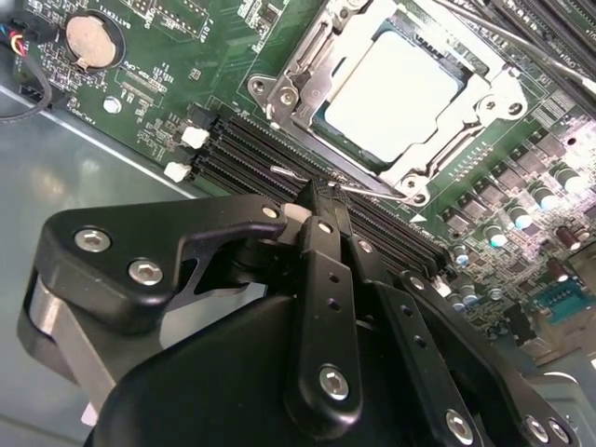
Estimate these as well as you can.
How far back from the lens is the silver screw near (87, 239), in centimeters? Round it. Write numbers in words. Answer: Seven centimetres
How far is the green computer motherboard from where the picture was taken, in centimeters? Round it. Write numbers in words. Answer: Eighteen centimetres
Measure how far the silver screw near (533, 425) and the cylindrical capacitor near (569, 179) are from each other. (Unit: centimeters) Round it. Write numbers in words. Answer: Thirteen centimetres
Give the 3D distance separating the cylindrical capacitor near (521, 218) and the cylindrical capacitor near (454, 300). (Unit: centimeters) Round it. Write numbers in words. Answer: Six centimetres
